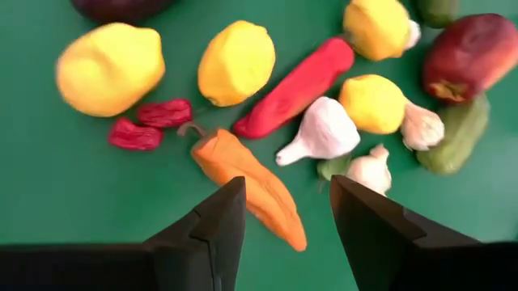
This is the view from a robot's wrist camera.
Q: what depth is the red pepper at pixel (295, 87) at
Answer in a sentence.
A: From the viewpoint of this photo, the red pepper at pixel (295, 87) is 22 cm away.
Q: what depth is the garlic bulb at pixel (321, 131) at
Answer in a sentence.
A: From the viewpoint of this photo, the garlic bulb at pixel (321, 131) is 23 cm away.
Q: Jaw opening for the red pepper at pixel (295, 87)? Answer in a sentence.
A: Width-wise, the red pepper at pixel (295, 87) comes in at 3 cm.
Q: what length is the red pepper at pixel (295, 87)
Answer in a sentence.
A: Taking its longest dimension, the red pepper at pixel (295, 87) measures about 12 cm.
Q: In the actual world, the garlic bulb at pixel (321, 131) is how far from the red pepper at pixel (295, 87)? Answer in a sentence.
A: Measured point to point, the garlic bulb at pixel (321, 131) and the red pepper at pixel (295, 87) are 4 cm apart.
